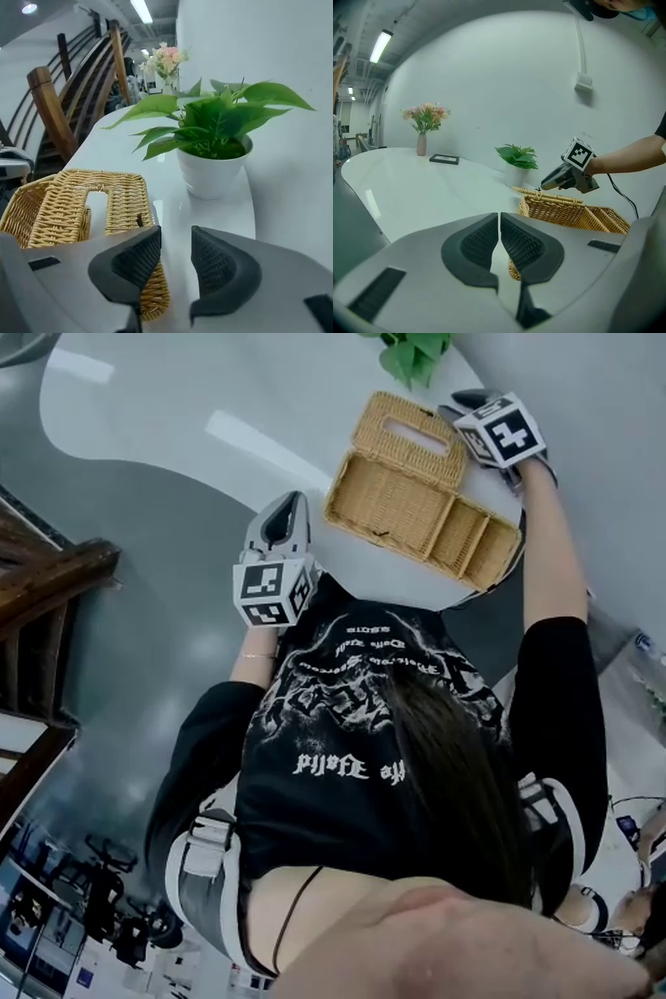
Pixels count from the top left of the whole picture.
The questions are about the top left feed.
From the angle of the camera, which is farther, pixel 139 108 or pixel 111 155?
pixel 111 155

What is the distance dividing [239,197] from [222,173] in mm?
92

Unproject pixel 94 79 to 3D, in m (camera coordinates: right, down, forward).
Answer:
(-1.159, -1.367, 1.510)

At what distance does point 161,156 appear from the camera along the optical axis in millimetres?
306

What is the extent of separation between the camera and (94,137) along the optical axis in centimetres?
48.0

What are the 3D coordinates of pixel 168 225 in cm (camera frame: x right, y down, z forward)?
(0.2, 9.1, 17.2)

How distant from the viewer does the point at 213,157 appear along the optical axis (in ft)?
0.495

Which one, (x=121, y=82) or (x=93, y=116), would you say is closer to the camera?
(x=93, y=116)

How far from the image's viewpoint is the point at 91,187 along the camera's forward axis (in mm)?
167

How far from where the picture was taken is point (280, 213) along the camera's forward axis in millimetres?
139

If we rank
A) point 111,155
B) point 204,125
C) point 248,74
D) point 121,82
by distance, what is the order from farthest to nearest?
point 121,82 → point 111,155 → point 248,74 → point 204,125

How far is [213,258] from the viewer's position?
0.067 m

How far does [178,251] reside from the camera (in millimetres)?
141

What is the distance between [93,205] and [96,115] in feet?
6.647

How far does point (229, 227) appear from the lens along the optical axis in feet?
0.501

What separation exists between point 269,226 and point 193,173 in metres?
0.167

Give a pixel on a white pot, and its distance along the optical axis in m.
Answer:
(213,170), 0.134 m

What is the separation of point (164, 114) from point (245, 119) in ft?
0.274
